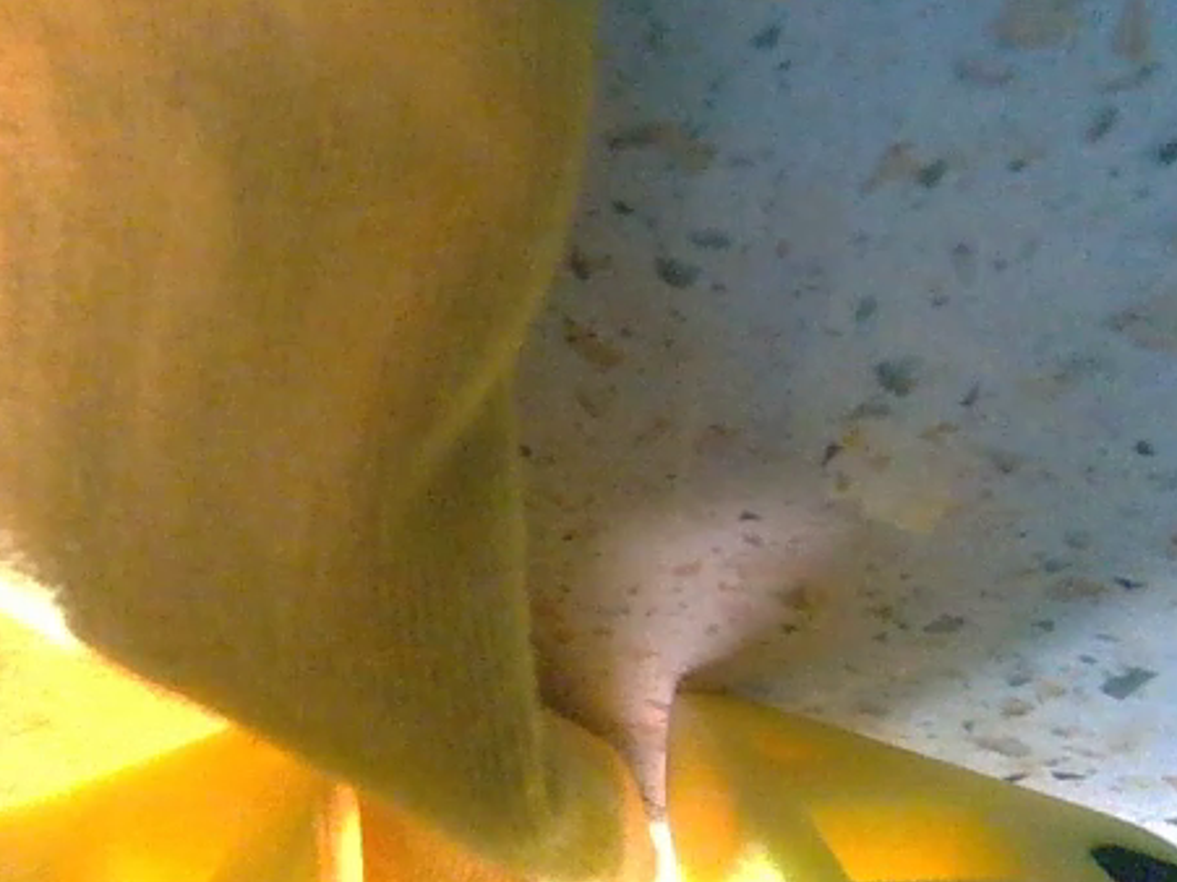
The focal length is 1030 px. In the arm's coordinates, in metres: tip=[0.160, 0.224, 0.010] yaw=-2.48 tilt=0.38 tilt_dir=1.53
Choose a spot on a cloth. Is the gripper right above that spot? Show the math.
Cloth: pixel (129, 76)
Where the gripper would land: (517, 742)
Gap right in the image ≈ -0.021 m
Gap up in the image ≈ 0.063 m
Image right, in the arm's axes = (cos(yaw), sin(yaw)) = (cos(-2.48), sin(-2.48)) = (-0.789, -0.614)
Image up, in the arm's axes = (-sin(yaw), cos(yaw)) = (0.614, -0.789)
Move = gap right × image right + gap up × image up = -0.021 × (-0.789, -0.614) + 0.063 × (0.614, -0.789) = (0.055, -0.037) m
New position = tip + move = (0.160, 0.224) + (0.055, -0.037) = (0.215, 0.187) m
Distance to move = √(0.055² + (-0.037)²) = 0.066 m
Lined up (within 0.02 m)? 0.066 ≥ 0.02, so no
